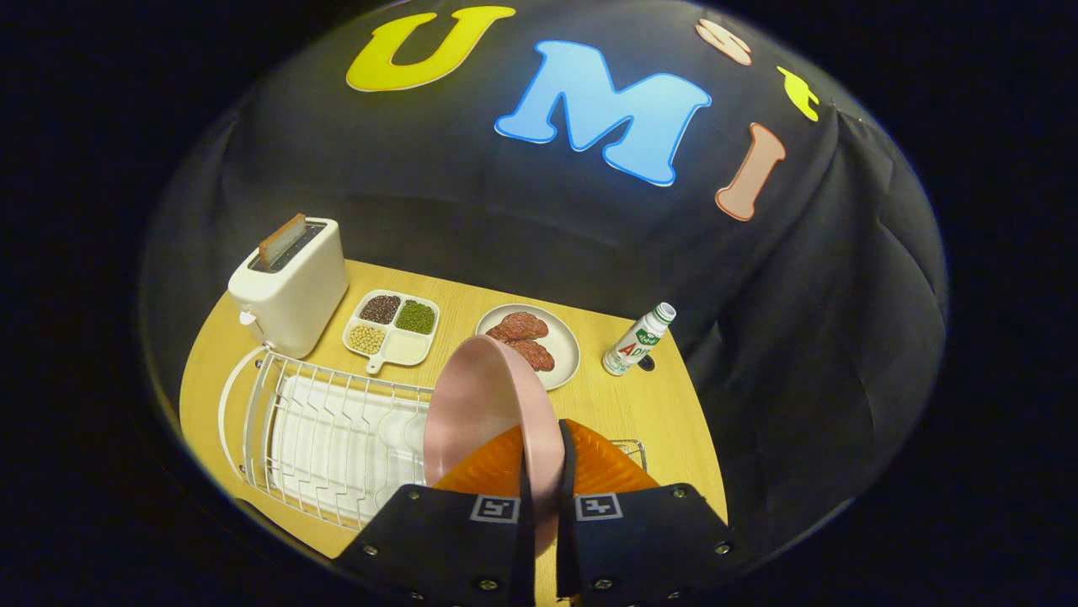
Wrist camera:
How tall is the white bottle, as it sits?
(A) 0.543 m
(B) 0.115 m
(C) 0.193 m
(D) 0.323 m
(C) 0.193 m

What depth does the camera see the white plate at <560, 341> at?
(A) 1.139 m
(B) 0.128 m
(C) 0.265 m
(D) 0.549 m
(D) 0.549 m

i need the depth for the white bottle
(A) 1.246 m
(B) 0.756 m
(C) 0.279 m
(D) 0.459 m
(D) 0.459 m

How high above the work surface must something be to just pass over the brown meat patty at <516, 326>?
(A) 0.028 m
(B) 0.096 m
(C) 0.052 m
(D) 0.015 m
(A) 0.028 m

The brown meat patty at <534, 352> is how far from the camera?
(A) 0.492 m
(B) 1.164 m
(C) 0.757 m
(A) 0.492 m

